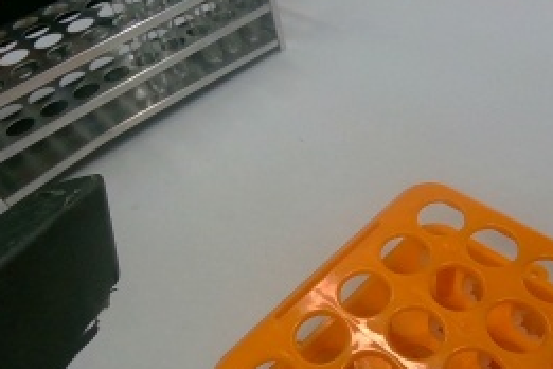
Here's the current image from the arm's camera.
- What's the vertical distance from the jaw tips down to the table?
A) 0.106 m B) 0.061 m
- A
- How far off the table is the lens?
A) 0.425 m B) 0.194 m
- B
